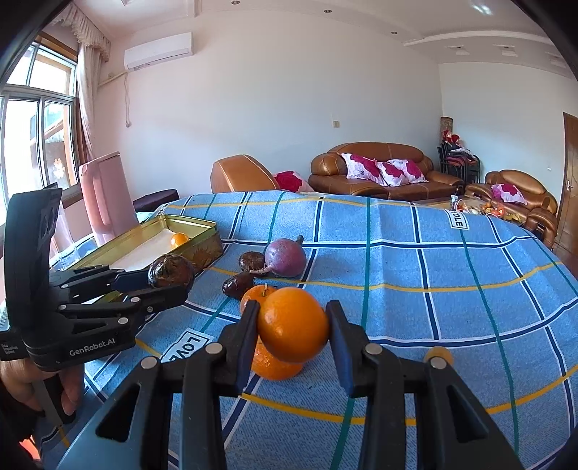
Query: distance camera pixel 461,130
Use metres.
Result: It's 2.688 metres away.
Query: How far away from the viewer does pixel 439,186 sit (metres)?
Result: Close to 2.354 metres.
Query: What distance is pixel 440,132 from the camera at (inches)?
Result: It's 121.9 inches away.
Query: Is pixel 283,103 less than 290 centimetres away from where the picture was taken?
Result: Yes
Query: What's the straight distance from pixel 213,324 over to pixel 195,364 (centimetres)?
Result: Roughly 16.7 centimetres in a straight line.
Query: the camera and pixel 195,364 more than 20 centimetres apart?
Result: No
